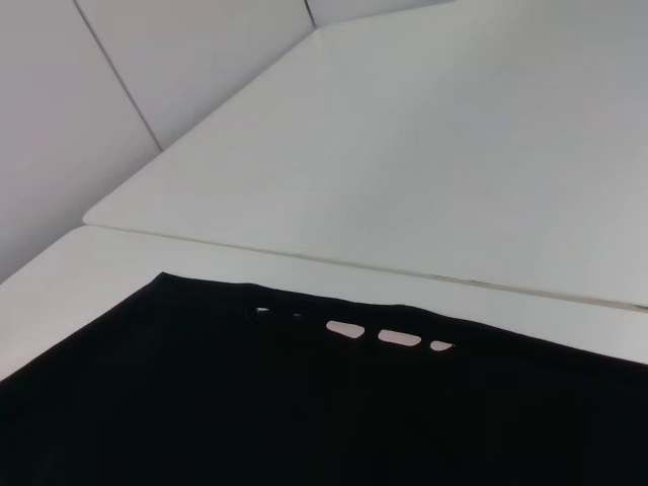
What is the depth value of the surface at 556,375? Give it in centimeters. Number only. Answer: 35.2
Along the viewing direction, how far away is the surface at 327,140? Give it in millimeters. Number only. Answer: 745
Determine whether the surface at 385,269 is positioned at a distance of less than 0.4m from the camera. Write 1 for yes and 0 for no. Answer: 0
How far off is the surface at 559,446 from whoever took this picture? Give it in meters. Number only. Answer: 0.317
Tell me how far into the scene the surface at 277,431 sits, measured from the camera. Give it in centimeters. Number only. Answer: 39.6
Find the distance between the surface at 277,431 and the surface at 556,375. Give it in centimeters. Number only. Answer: 17.4
